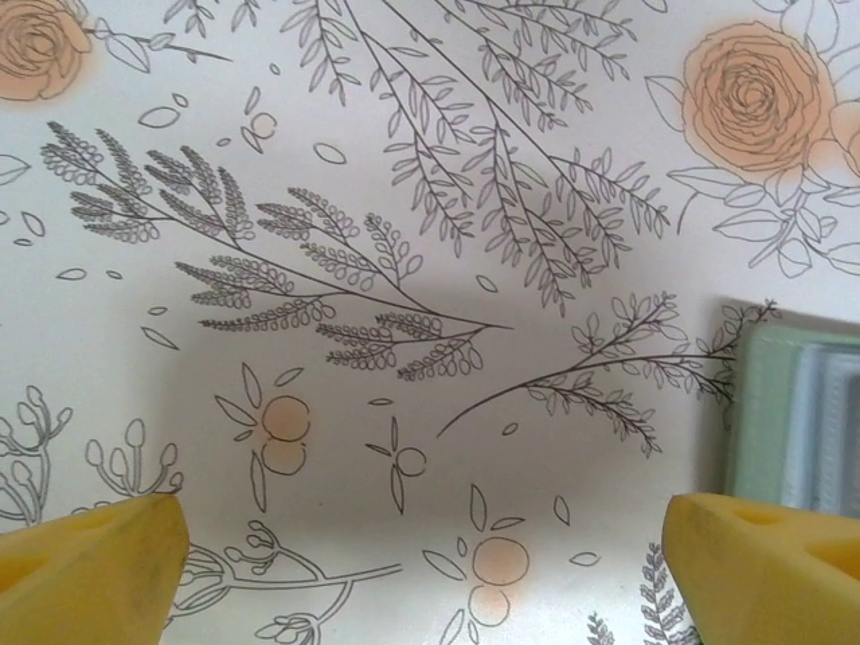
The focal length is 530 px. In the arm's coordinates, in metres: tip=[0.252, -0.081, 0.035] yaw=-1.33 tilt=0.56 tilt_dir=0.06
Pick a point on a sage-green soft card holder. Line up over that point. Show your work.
Sage-green soft card holder: at (781, 366)
Spot straight below the gripper: (431, 486)
Gap right in the image: about 0.086 m
Gap up in the image: about 0.026 m
Image right, in the arm's axes = (cos(yaw), sin(yaw)) = (cos(-1.33), sin(-1.33)) = (0.238, -0.971)
Image up, in the arm's axes = (-sin(yaw), cos(yaw)) = (0.971, 0.238)
Move = gap right * image right + gap up * image up = 0.086 * (0.238, -0.971) + 0.026 * (0.971, 0.238) = (0.046, -0.077) m
Goal = tip + move = (0.252, -0.081) + (0.046, -0.077) = (0.298, -0.158) m
Length of the move = sqrt(0.046^2 + (-0.077)^2) = 0.090 m
Lined up to begin with (within 0.02 m)? 0.090 >= 0.02, so no
